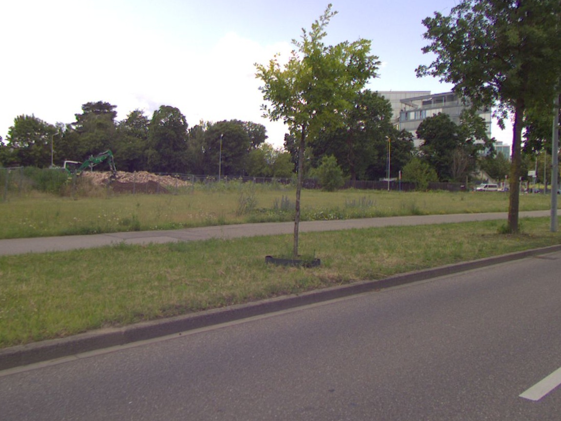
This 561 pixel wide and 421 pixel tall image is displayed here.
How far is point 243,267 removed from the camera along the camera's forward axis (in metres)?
8.55

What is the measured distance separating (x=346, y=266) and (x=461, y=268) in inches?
106

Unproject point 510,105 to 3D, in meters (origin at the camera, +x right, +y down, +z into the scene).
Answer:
(7.52, -3.39, 18.15)

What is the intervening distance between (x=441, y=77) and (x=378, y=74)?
7.57m

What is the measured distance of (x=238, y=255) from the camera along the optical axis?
9.85 m

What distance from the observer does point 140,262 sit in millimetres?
8716

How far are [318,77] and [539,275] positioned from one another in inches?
203

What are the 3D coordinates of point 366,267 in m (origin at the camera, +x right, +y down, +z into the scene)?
(1.38, 0.90, 8.86)

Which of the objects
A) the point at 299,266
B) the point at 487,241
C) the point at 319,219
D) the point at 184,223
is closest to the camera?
the point at 299,266

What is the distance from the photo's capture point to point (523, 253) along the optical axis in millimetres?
12830

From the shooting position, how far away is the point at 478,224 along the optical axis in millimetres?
21262

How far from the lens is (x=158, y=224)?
49.0ft

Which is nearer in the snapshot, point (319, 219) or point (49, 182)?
point (319, 219)

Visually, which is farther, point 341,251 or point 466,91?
point 466,91

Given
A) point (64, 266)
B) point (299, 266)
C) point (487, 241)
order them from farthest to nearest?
point (487, 241) → point (299, 266) → point (64, 266)

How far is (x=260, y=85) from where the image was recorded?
27.6 feet

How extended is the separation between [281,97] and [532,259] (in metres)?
7.13

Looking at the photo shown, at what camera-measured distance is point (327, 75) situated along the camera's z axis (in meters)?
8.91

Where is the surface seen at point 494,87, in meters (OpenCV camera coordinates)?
(6.34, -3.58, 16.33)

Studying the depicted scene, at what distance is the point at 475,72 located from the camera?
1619cm

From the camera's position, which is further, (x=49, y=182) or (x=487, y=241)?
(x=49, y=182)

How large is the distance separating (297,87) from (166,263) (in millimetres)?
3688

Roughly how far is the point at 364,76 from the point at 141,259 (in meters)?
5.13
